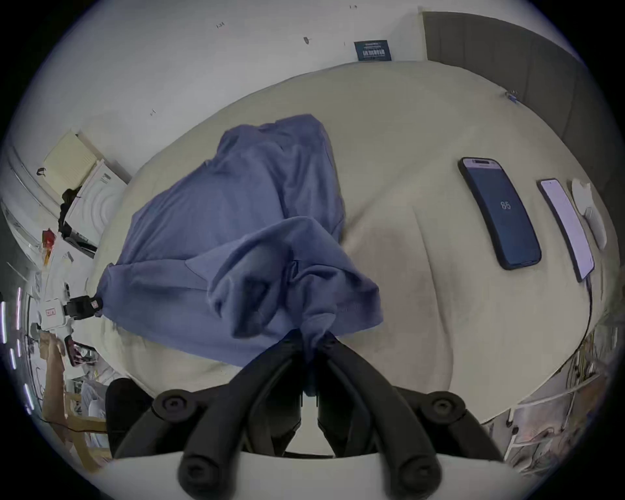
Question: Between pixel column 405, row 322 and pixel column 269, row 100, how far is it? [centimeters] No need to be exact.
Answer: The distance is about 68 centimeters.

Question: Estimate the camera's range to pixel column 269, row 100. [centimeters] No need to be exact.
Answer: Looks like 47 centimeters.

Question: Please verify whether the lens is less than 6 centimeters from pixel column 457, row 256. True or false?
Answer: false

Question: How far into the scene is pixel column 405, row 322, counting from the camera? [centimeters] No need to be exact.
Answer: The camera is 13 centimeters from pixel column 405, row 322.

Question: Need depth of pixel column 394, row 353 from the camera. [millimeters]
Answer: 121 millimeters, roughly.

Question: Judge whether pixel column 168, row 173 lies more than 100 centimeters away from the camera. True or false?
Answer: false

